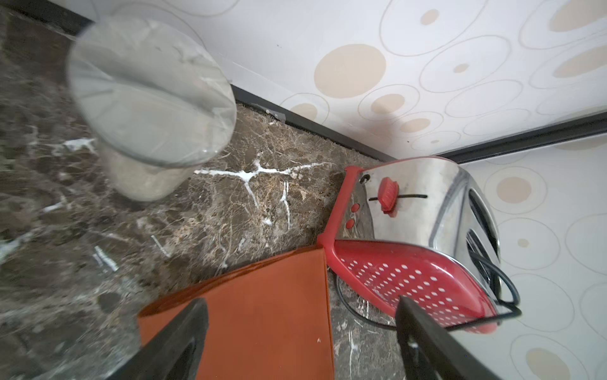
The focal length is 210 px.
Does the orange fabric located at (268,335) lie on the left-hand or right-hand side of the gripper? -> left
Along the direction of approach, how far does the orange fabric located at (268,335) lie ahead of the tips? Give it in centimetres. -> 10.1 cm
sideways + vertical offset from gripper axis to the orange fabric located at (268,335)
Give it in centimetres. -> 4.1 cm left and 19.1 cm down
